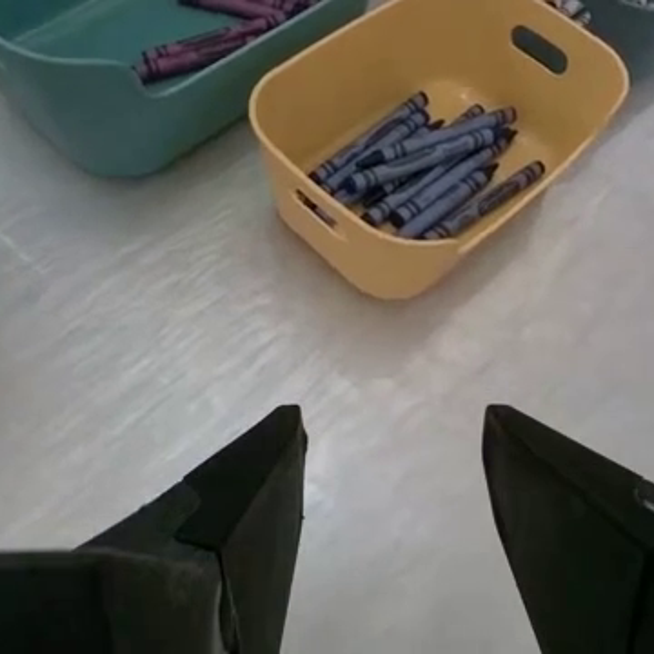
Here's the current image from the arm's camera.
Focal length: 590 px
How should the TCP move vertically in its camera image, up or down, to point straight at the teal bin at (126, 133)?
up
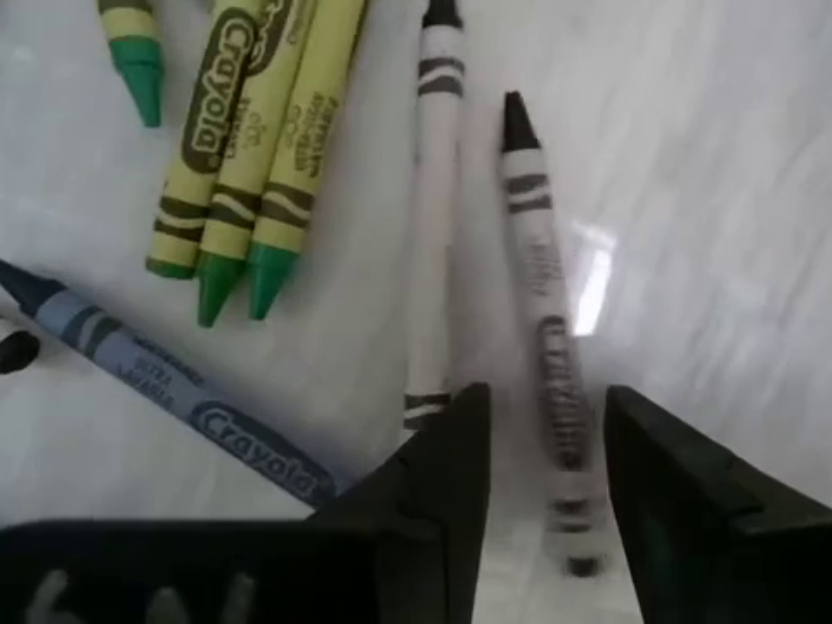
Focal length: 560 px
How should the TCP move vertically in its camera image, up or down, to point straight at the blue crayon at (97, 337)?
up
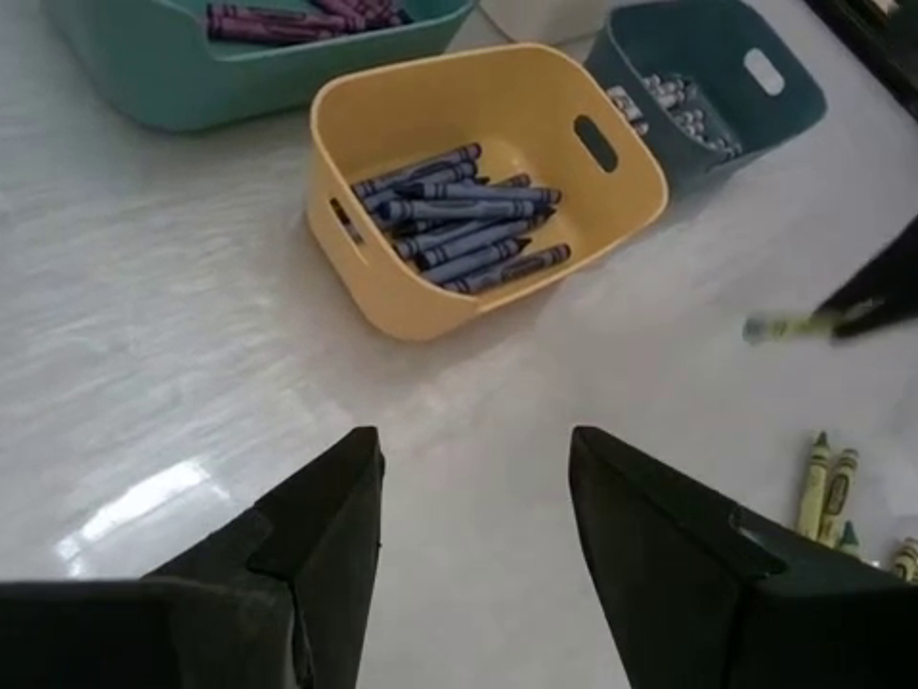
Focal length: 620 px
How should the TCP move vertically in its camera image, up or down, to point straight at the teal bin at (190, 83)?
up
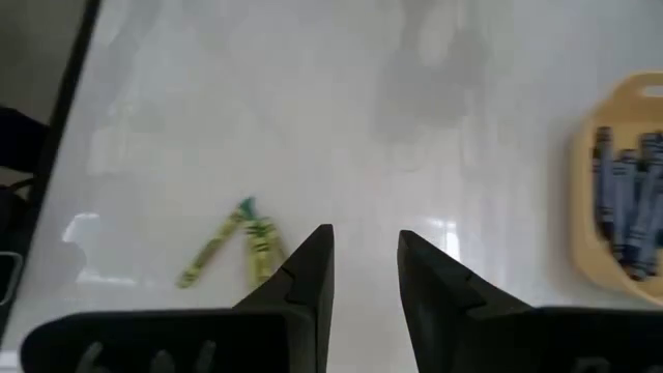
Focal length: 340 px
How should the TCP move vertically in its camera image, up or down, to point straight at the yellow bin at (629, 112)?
up
